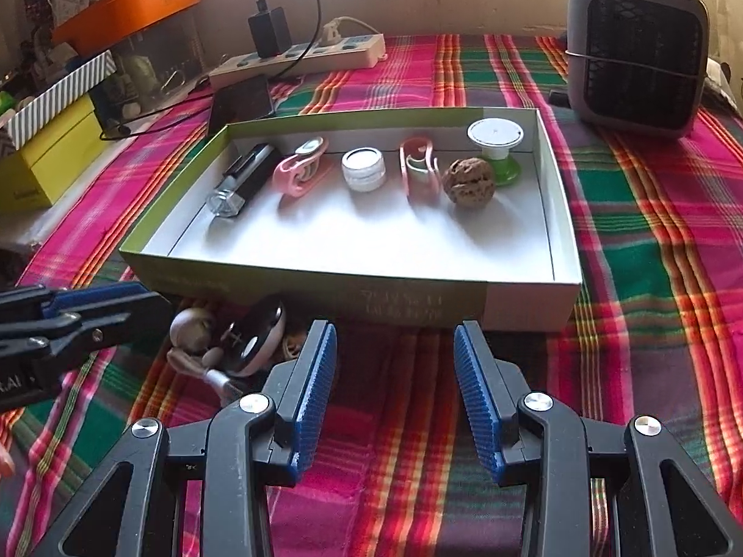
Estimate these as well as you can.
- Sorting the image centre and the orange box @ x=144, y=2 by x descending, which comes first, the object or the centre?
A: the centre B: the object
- A
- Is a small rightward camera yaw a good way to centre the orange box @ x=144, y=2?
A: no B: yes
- A
